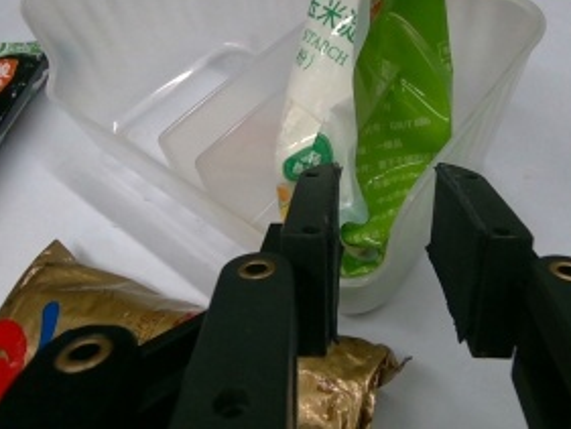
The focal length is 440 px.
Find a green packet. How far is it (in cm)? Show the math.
Pixel: (401, 76)
Edge pixels: (355, 106), (451, 113)
Size in pixels = √((451 - 355)² + (113 - 106)²) = 96 px
Physical size ≈ 3.9 cm
Depth = focal length × physical size / size in pixels = 440 × 3.9 / 96 = 17.9 cm
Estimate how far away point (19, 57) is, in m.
0.303
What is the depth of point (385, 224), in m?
0.164
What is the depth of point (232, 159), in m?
0.195
